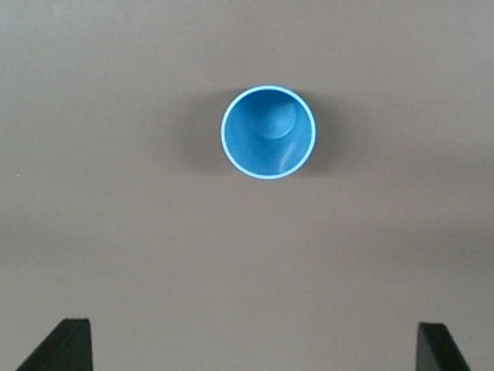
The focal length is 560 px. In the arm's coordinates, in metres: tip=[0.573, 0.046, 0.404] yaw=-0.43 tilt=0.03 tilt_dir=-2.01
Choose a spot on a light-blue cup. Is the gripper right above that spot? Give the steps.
Light-blue cup: at (268, 123)
Spot straight below the gripper: (281, 134)
Offset right in the image ≈ -0.013 m
Offset up in the image ≈ 0.011 m
Image right, in the arm's axes = (cos(yaw), sin(yaw)) = (cos(-0.43), sin(-0.43)) = (0.909, -0.417)
Image up, in the arm's axes = (-sin(yaw), cos(yaw)) = (0.417, 0.909)
Move = offset right × image right + offset up × image up = -0.013 × (0.909, -0.417) + 0.011 × (0.417, 0.909) = (-0.007, 0.015) m
New position = tip + move = (0.573, 0.046) + (-0.007, 0.015) = (0.566, 0.061) m
Distance to move = √((-0.007)² + 0.015²) = 0.017 m
Lined up (within 0.02 m)? 0.017 < 0.02, so yes
